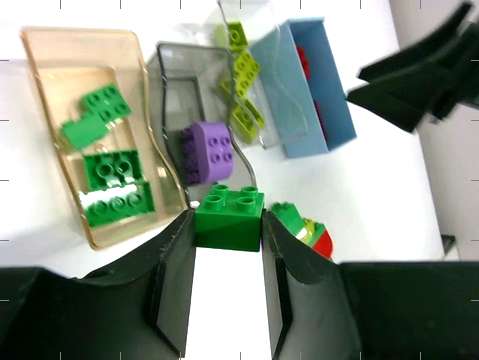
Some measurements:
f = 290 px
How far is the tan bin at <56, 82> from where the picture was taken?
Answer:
about 258 mm
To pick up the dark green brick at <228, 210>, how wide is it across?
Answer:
about 30 mm
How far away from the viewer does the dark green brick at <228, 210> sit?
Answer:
about 140 mm
